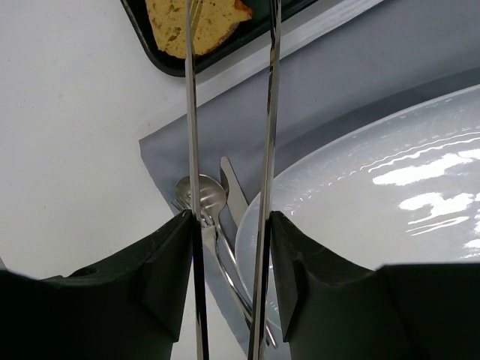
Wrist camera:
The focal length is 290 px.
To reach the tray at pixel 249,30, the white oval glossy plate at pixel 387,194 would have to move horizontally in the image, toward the left.
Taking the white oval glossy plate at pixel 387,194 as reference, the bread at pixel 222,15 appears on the left side in the photo.
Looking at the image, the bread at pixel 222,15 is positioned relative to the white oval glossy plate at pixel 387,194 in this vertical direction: up.
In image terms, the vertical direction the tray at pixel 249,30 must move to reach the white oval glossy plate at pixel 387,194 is down.
